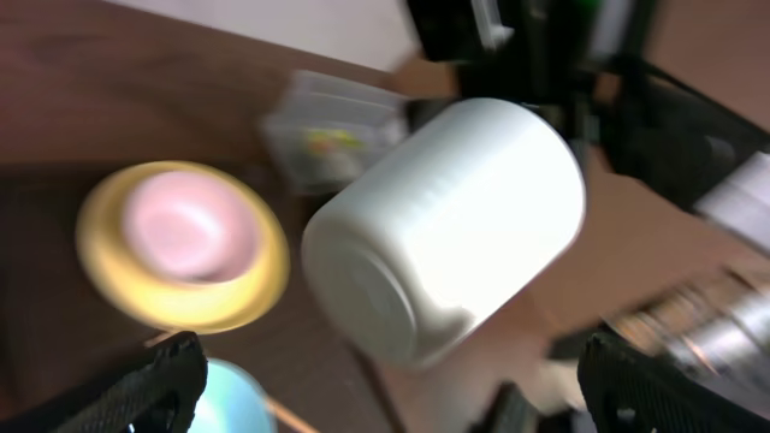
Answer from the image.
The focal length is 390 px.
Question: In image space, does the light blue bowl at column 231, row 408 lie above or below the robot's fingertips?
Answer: below

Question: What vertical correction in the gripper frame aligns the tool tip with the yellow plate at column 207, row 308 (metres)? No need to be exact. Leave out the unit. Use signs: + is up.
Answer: -0.17

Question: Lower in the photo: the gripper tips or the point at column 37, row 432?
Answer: the point at column 37, row 432

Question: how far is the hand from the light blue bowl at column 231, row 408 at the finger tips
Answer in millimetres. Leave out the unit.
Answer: 275

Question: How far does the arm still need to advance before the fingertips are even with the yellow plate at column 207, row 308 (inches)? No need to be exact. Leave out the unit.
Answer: 9

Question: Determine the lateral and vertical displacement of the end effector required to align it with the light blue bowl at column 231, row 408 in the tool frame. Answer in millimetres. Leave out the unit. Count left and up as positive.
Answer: [124, -201]

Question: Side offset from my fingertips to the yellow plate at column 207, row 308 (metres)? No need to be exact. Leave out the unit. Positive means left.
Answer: 0.17

